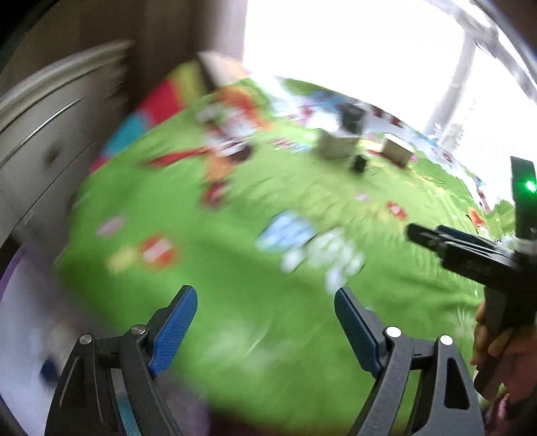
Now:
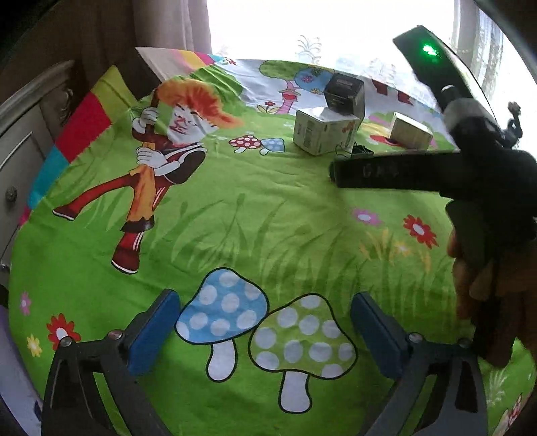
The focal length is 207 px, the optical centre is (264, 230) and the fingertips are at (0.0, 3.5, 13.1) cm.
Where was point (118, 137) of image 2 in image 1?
[186, 121]
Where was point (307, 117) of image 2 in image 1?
[326, 132]
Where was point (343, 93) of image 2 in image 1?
[351, 119]
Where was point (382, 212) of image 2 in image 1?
[372, 196]
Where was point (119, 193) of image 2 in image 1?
[193, 162]
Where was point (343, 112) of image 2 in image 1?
[350, 132]
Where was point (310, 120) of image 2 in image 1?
[328, 135]
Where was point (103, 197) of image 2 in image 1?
[180, 162]
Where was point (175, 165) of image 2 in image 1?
[232, 151]
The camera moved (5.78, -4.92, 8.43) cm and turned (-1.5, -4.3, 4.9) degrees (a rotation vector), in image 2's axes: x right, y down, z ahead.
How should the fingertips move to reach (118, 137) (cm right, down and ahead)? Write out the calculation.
Same point in image 1: (186, 121)
Lens distortion: too large to triangulate
Estimated depth ≈ 17.2 cm
Right of the camera ≈ -16.4 cm
Down from the camera ≈ -10.5 cm
Offset = (right, down, depth) - fingertips = (-16.4, -10.5, 17.2) - (0.0, 3.5, 13.1) = (-16.4, -14.0, 4.1) cm
Would the fingertips close on that exact spot? no
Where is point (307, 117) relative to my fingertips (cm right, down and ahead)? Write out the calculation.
Same point in image 1: (326, 132)
Lens distortion: too large to triangulate
Estimated depth ≈ 18.8 cm
Right of the camera ≈ 4.4 cm
Down from the camera ≈ -11.7 cm
Offset = (right, down, depth) - fingertips = (4.4, -11.7, 18.8) - (0.0, 3.5, 13.1) = (4.4, -15.2, 5.7) cm
Would the fingertips close on that exact spot? no
